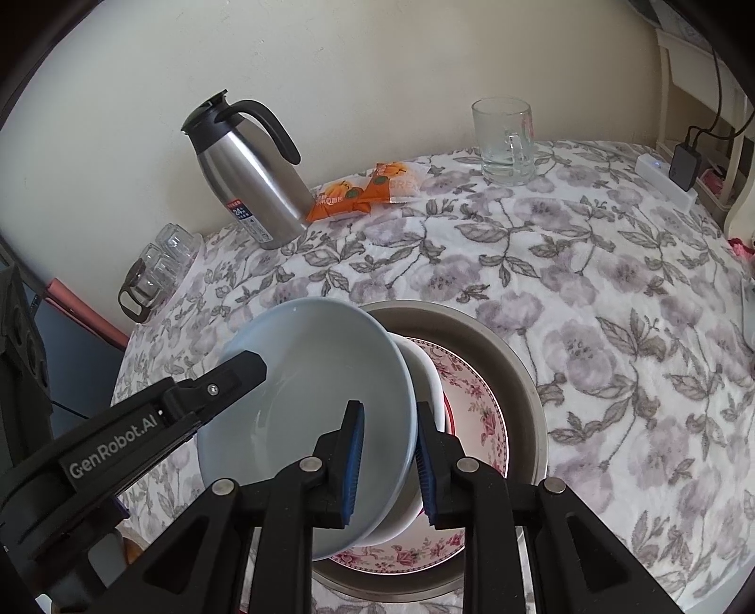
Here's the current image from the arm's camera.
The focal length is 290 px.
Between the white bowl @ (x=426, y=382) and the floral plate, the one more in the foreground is the white bowl.
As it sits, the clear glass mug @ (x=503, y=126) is 11.1 cm tall.
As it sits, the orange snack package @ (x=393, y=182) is 4.0 cm tall.
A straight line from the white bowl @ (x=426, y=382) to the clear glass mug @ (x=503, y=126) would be 32.9 cm long.
